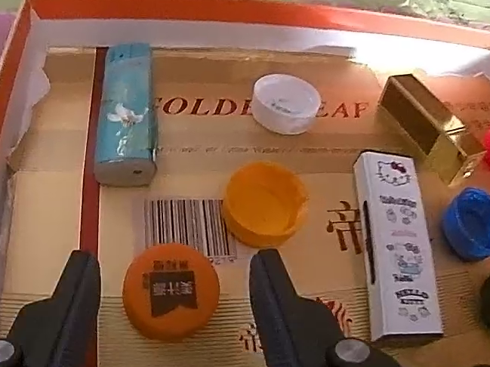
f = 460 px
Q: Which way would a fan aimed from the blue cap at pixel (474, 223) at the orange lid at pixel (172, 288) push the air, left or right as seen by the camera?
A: left
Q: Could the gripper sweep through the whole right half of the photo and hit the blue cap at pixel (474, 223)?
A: yes
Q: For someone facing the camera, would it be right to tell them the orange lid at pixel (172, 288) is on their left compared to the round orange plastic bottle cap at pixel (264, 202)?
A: no
